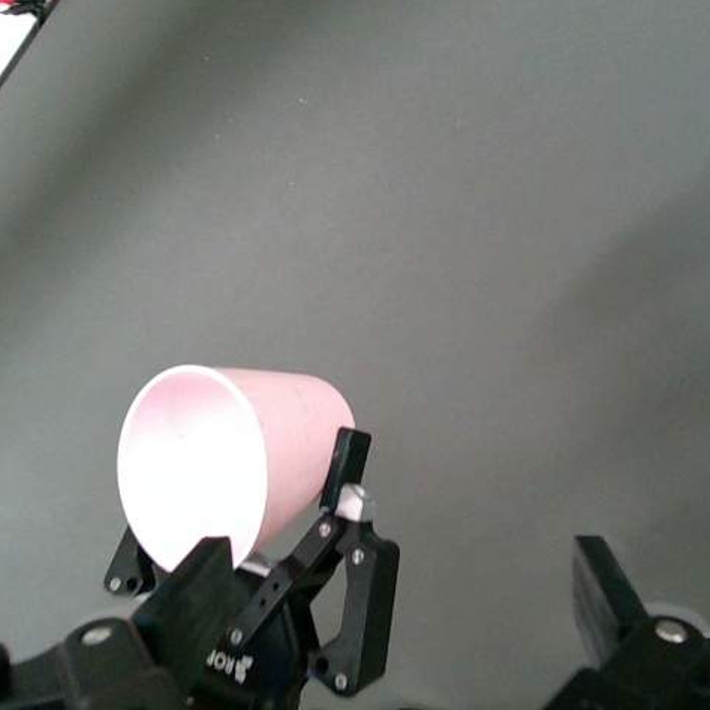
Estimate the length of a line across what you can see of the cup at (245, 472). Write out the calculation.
Actual size ~ 8.4 cm
Endpoints: (118, 463), (324, 478)
Size in the image = sqrt((324 - 118)**2 + (478 - 463)**2) = 207 px
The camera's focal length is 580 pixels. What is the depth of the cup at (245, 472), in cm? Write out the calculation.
Depth = focal length * actual size / size in the image = 580 * 8.4 / 207 = 23.5 cm
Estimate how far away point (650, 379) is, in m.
0.610
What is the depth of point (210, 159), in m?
0.612
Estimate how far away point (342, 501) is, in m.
0.243
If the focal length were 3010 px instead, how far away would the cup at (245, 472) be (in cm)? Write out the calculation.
Depth = focal length * actual size / size in the image = 3010 * 8.4 / 207 = 122.1 cm
